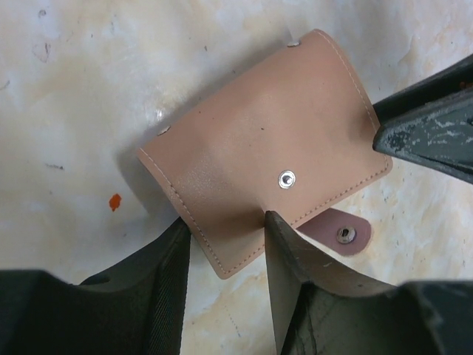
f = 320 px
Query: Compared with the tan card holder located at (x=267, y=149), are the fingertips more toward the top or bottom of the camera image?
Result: bottom
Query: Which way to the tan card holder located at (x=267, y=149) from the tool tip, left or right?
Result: right
